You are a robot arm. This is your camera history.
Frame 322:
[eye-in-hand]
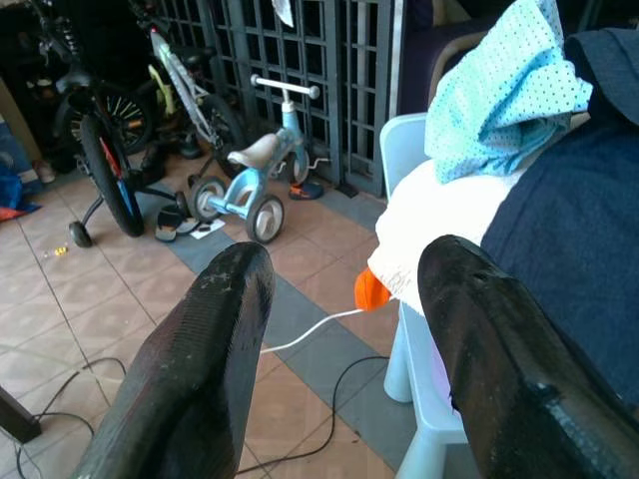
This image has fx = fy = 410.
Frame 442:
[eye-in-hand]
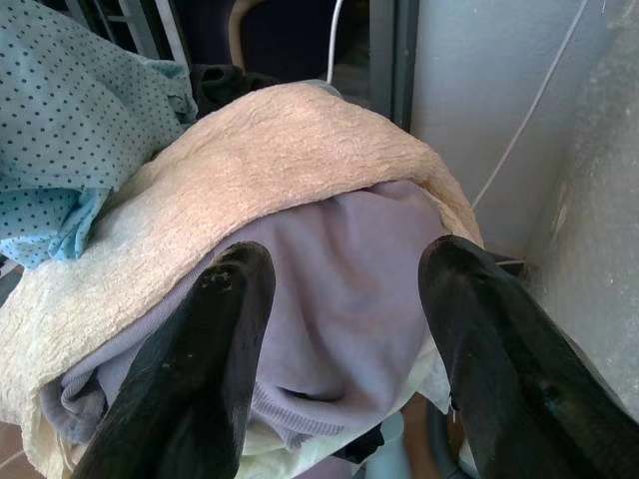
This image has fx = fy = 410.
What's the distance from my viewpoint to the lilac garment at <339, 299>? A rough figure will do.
7 inches.

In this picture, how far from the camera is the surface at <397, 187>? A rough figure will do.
9 inches.

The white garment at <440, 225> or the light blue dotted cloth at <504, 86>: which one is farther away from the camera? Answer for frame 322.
The white garment.

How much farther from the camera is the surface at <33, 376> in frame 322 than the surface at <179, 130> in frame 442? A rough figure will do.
30 inches.

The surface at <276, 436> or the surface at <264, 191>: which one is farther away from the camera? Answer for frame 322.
The surface at <264, 191>.

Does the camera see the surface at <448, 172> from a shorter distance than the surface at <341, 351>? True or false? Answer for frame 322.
True.

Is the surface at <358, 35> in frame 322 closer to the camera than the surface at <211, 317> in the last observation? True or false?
False.

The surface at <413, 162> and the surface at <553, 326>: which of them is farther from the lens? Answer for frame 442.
The surface at <413, 162>.

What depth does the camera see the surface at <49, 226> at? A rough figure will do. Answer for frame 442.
8 inches.

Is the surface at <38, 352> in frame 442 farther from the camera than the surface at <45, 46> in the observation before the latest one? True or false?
False.

